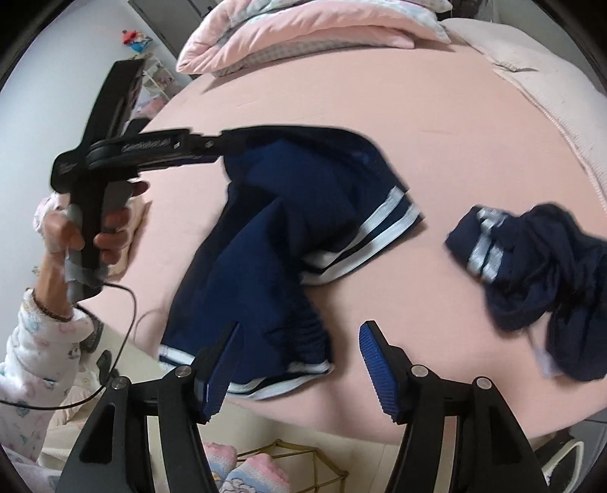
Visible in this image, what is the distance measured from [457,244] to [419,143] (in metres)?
0.15

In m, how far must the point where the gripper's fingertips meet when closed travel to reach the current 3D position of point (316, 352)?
0.04

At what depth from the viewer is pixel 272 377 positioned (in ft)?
0.51

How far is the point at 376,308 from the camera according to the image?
0.18m

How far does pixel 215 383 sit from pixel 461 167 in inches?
11.40

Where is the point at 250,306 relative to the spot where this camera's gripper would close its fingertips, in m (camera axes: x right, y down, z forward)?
(-0.039, -0.005, 0.033)

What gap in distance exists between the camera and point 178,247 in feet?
0.99

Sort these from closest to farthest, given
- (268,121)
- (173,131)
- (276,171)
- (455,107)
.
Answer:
(173,131) < (276,171) < (455,107) < (268,121)

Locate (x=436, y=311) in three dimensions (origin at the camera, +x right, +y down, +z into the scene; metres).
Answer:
(0.105, 0.038, 0.161)

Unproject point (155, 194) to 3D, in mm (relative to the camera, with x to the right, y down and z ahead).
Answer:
(-322, -150, 418)

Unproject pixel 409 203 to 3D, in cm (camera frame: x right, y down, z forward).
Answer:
(9.1, -5.2, 18.2)

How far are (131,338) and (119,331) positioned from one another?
0.05m

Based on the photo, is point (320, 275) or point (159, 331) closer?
point (320, 275)

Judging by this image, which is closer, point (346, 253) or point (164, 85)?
point (346, 253)

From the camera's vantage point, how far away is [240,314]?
0.17 m

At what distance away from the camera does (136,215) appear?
0.40m

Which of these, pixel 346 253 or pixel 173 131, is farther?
pixel 346 253

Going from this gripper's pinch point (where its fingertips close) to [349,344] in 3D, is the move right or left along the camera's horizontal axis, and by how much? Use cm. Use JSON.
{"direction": "right", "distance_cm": 3.6}

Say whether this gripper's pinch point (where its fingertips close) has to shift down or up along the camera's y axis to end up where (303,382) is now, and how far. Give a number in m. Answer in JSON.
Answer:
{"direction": "down", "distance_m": 0.053}

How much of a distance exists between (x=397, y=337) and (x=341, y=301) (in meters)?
0.06

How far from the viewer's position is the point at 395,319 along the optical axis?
0.17m

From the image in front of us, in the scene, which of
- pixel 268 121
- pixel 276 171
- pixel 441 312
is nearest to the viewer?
pixel 441 312

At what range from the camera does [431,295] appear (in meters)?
0.17

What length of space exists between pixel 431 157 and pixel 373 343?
0.23m

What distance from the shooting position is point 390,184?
0.610 ft

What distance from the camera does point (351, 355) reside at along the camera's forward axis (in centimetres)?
17.1

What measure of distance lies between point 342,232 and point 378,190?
4.9 centimetres
